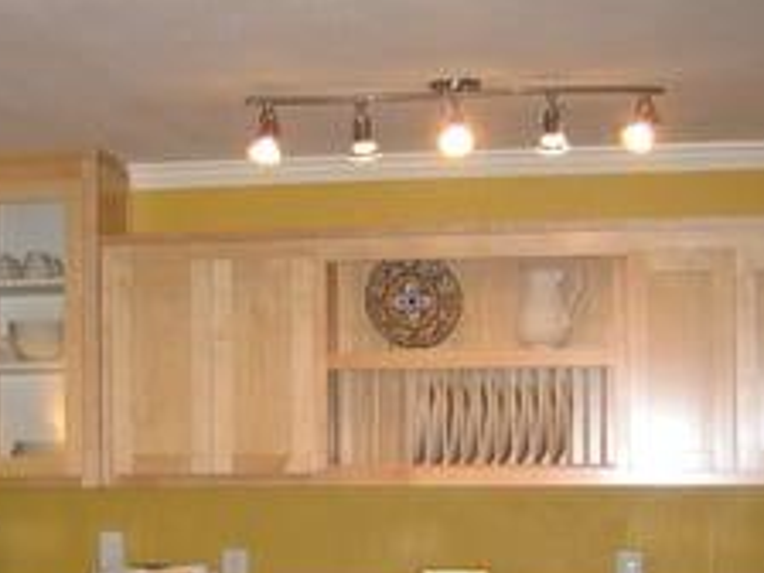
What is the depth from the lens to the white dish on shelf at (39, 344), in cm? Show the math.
Edges: (9, 339), (63, 339)
Actual size across the line of sight ≈ 17.0 cm
Size in pixels = 63 − 9 = 54 px
Focal length ≈ 1720 px
Distance from the camera = focal length × actual size ÷ size in pixels = 1720 × 17.0 ÷ 54 = 541.5 cm
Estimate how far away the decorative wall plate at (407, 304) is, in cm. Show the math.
Edges: (363, 304), (463, 304)
Actual size across the line of sight ≈ 30.9 cm
Size in pixels = 463 − 363 = 100 px
Distance from the camera = focal length × actual size ÷ size in pixels = 1720 × 30.9 ÷ 100 = 531.5 cm
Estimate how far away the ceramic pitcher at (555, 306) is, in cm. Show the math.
Edges: (550, 265), (550, 348)
Actual size across the line of sight ≈ 25.1 cm
Size in pixels = 348 − 265 = 83 px
Distance from the camera = focal length × actual size ÷ size in pixels = 1720 × 25.1 ÷ 83 = 520.1 cm
